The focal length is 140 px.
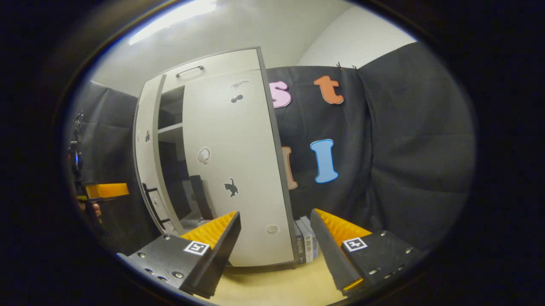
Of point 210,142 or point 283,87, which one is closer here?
point 210,142

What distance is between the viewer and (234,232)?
0.115 meters

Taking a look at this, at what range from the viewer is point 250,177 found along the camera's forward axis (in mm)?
368

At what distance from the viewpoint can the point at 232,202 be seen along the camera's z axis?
14.37 inches

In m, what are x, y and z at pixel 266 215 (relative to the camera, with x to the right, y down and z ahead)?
(-0.020, 0.200, 0.373)

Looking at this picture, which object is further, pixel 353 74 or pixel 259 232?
pixel 353 74

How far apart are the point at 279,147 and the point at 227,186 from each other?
191 mm

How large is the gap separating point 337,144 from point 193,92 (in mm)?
854

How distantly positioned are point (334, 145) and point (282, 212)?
65.2 cm

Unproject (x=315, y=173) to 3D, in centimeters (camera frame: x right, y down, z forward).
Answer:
(27.7, 12.4, 85.7)

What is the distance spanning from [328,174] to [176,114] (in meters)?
1.011

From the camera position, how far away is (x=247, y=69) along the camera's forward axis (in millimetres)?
366

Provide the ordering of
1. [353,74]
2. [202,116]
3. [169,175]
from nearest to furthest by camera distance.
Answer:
[202,116] → [169,175] → [353,74]

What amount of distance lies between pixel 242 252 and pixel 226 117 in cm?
51.7

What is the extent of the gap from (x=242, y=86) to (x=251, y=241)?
0.565m

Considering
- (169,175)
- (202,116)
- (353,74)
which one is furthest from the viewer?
(353,74)

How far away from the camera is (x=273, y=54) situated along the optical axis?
184.6 centimetres

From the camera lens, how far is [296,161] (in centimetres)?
86.3

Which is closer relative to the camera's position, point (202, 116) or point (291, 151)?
point (202, 116)

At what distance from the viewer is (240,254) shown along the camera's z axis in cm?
36.8

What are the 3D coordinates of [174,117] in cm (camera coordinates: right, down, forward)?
(-54.6, -24.4, 58.6)

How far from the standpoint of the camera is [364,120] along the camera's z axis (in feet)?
2.595

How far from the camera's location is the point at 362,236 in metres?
0.068
